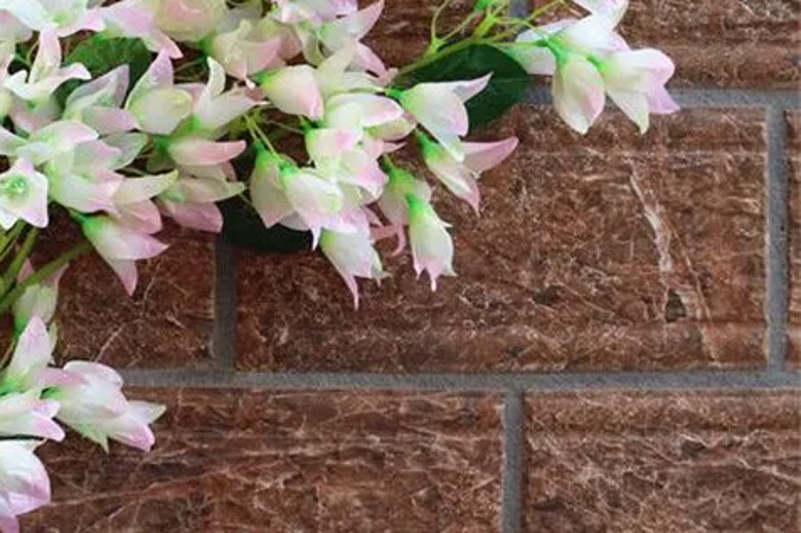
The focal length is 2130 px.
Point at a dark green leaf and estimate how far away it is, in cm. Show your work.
Position in the image: (472, 69)
Endpoints: (397, 76), (525, 88)
Span in pixels = √((525 − 397)² + (88 − 76)²) = 129 px
Real span ≈ 5.7 cm
Distance from the camera = focal length × real span ÷ span in pixels = 2130 × 5.7 ÷ 129 = 94.1 cm
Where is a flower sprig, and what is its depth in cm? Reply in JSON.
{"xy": [214, 34], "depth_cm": 90.9}
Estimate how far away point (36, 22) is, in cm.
88.9
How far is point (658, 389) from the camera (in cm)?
97.9
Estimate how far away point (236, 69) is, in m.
0.897
